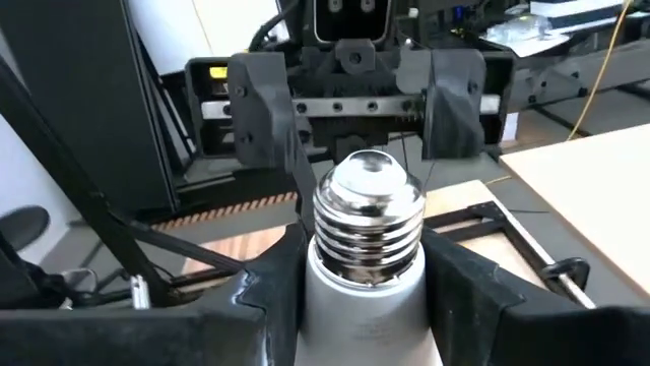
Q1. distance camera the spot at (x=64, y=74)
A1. 218.4 cm

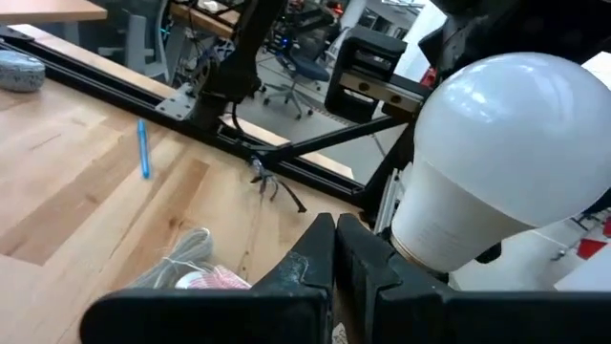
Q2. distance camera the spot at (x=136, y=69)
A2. 141.2 cm

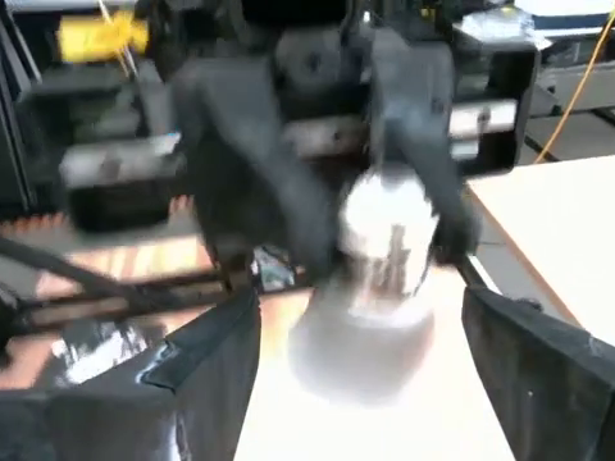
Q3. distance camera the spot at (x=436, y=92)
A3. 13.7 cm

